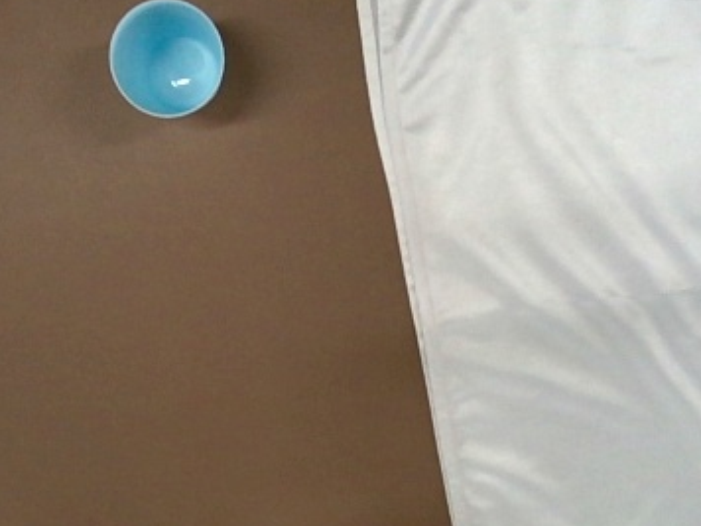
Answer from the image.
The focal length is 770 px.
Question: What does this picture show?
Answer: A light blue cup or small bowl sits on a plain brown surface, with a shiny white cloth covering the right side.

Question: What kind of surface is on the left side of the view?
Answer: A plain brown surface

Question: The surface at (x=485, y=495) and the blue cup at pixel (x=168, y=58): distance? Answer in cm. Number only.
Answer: 43.6

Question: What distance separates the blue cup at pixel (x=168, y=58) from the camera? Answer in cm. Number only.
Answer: 58.0

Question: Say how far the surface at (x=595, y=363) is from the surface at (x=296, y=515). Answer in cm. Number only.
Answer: 27.6

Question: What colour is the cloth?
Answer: The cloth is white.

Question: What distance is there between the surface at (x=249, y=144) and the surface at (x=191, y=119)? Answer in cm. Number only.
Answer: 4.8

